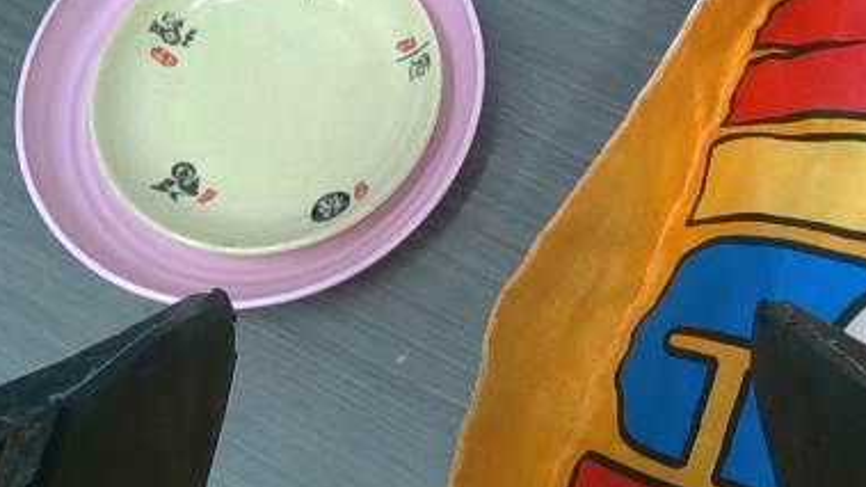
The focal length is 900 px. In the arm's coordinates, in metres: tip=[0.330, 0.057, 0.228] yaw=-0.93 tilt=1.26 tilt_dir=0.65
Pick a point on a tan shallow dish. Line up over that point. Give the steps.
Tan shallow dish: pixel (268, 81)
Spot straight below the gripper: (499, 392)
Error right in the picture ~ -0.107 m
Error up in the picture ~ 0.161 m
Picture right, in the arm's axes = (cos(yaw), sin(yaw)) = (cos(-0.93), sin(-0.93)) = (0.598, -0.802)
Picture up, in the arm's axes = (-sin(yaw), cos(yaw)) = (0.802, 0.598)
Move = error right * picture right + error up * picture up = -0.107 * (0.598, -0.802) + 0.161 * (0.802, 0.598) = (0.065, 0.182) m
New position = tip + move = (0.330, 0.057) + (0.065, 0.182) = (0.395, 0.239) m
Length of the move = sqrt(0.065**2 + 0.182**2) = 0.193 m
Already lined up (within 0.02 m)? 0.193 >= 0.02, so no
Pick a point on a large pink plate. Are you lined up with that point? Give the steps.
Large pink plate: pixel (81, 211)
Spot straight below the gripper: (499, 392)
Error right in the picture ~ -0.174 m
Error up in the picture ~ 0.096 m
Picture right, in the arm's axes = (cos(yaw), sin(yaw)) = (cos(-0.93), sin(-0.93)) = (0.598, -0.802)
Picture up, in the arm's axes = (-sin(yaw), cos(yaw)) = (0.802, 0.598)
Move = error right * picture right + error up * picture up = -0.174 * (0.598, -0.802) + 0.096 * (0.802, 0.598) = (-0.027, 0.197) m
New position = tip + move = (0.330, 0.057) + (-0.027, 0.197) = (0.303, 0.254) m
Length of the move = sqrt((-0.027)**2 + 0.197**2) = 0.199 m
Lined up (within 0.02 m)? 0.199 >= 0.02, so no
